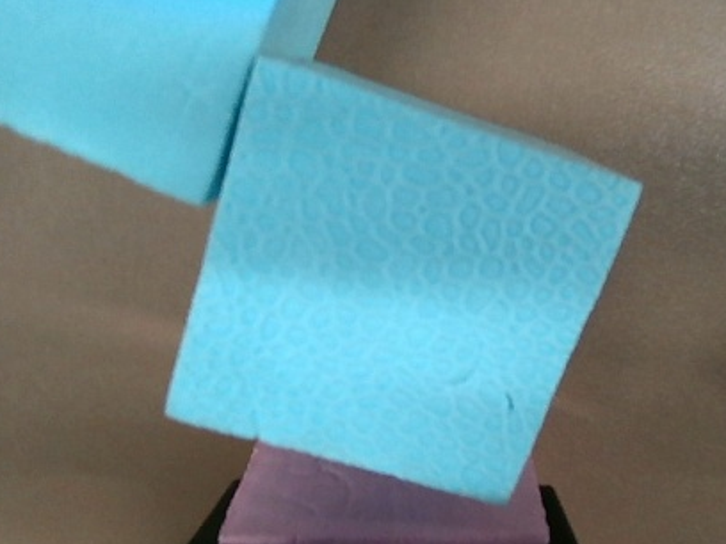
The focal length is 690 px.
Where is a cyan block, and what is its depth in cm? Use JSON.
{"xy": [408, 260], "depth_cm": 10.4}
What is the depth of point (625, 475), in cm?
18.8
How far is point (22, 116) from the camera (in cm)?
9.8
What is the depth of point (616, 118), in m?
0.160
